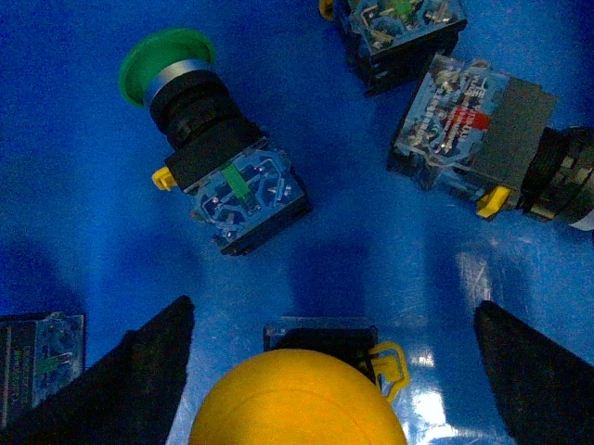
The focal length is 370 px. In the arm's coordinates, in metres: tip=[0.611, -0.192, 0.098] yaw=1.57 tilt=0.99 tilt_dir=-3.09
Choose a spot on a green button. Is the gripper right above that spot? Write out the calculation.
Green button: pixel (168, 70)
Spot straight below the gripper: (326, 326)
Gap right in the image ≈ -0.050 m
Gap up in the image ≈ 0.072 m
Image right, in the arm's axes = (cos(yaw), sin(yaw)) = (cos(1.57), sin(1.57)) = (0.001, 1.000)
Image up, in the arm's axes = (-sin(yaw), cos(yaw)) = (-1.000, 0.001)
Move = gap right × image right + gap up × image up = -0.050 × (0.001, 1.000) + 0.072 × (-1.000, 0.001) = (-0.072, -0.050) m
Goal = tip + move = (0.611, -0.192) + (-0.072, -0.050) = (0.539, -0.242) m
Length of the move = √((-0.072)² + (-0.050)²) = 0.088 m
Lined up (within 0.02 m)? 0.088 ≥ 0.02, so no
